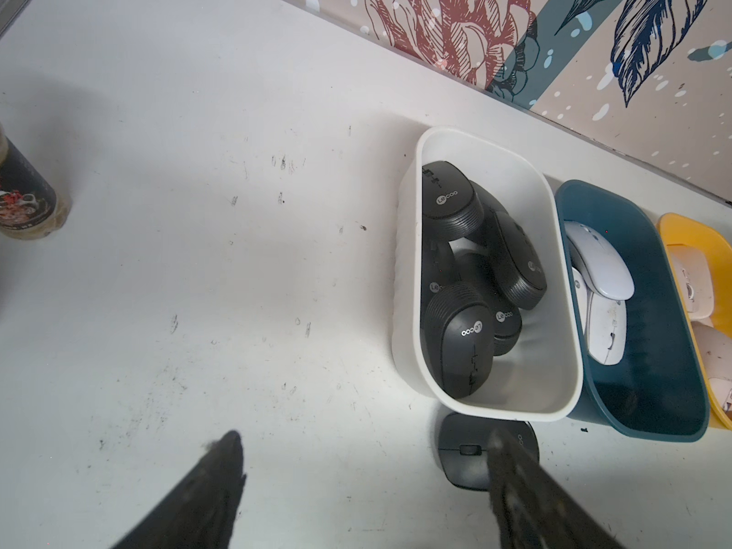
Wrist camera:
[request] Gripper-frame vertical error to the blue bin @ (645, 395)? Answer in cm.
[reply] Shift 18.5 centimetres down.
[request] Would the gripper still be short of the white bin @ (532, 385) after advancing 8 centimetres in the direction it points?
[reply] yep
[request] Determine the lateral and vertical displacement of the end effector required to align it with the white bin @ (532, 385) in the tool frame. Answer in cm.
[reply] You'd move 15.6 centimetres right and 13.1 centimetres down.
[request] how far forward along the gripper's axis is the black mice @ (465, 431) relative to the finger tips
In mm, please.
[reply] I'd say 109 millimetres.
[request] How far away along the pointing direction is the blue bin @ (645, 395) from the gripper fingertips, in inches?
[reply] Approximately 7.2 inches.
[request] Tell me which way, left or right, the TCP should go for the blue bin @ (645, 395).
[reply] Right, that's it.
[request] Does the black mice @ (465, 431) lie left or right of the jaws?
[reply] Right.
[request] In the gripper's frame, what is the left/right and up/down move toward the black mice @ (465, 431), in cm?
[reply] You'd move 8.4 centimetres right and 14.1 centimetres down.
